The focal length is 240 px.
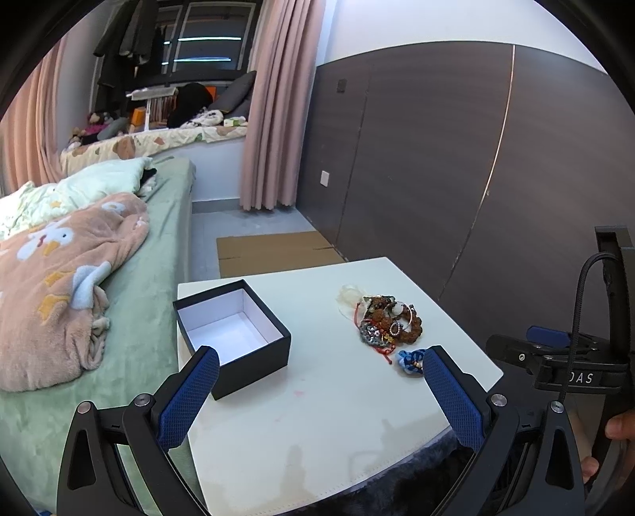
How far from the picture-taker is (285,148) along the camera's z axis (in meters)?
1.54

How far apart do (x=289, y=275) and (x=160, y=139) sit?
154.9 cm

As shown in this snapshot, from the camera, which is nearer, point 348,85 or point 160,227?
point 160,227

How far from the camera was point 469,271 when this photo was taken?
691 millimetres

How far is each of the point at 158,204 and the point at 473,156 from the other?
1.03 m

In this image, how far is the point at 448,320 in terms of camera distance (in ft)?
1.30

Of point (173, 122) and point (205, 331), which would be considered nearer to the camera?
point (205, 331)

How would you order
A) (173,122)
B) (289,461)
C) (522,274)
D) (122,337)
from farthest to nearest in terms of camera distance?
(173,122) → (522,274) → (122,337) → (289,461)

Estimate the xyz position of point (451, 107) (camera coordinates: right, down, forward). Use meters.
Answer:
(0.456, -0.582, 0.601)

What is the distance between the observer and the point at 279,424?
0.22 metres

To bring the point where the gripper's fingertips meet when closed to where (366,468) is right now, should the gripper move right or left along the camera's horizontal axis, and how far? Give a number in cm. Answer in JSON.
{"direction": "right", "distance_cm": 4.8}

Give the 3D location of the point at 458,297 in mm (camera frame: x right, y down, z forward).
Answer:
(476, 73, 738)

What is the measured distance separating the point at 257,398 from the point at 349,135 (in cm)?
130.1

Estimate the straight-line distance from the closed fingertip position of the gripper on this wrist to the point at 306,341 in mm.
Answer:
205

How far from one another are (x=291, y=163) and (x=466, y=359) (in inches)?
65.09

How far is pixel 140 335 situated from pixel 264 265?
0.97 metres

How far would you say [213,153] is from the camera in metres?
1.44

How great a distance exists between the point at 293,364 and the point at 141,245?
0.45 metres

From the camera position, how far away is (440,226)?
77.3 cm

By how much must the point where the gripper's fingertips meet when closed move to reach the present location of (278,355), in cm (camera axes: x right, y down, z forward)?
(-4.6, 5.5, 13.2)

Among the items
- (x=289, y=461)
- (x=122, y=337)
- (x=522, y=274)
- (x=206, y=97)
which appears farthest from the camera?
(x=206, y=97)

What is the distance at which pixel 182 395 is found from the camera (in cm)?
6.8

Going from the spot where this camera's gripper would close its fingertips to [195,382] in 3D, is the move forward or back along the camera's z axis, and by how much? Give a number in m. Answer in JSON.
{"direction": "back", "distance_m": 0.051}

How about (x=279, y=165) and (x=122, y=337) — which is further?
(x=279, y=165)

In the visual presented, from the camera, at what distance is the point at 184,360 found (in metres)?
0.26

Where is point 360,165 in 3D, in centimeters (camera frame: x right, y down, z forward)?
(20.3, -55.4, 112.5)

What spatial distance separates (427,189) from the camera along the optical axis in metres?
0.80
